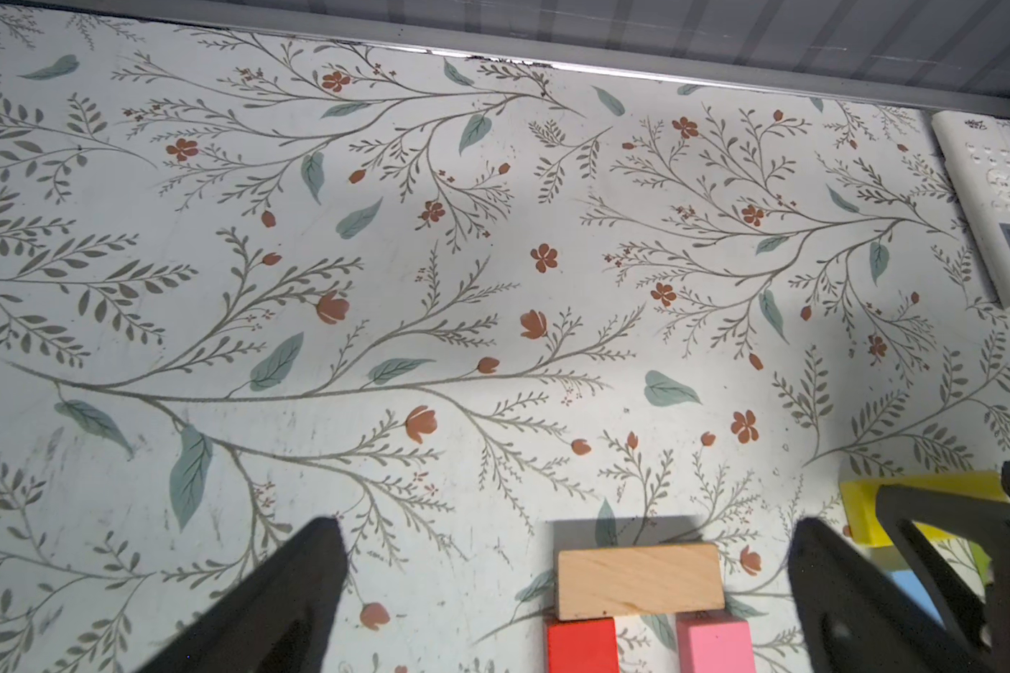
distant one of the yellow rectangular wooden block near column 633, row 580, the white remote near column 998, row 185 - The white remote.
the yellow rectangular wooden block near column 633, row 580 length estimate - 7.5 centimetres.
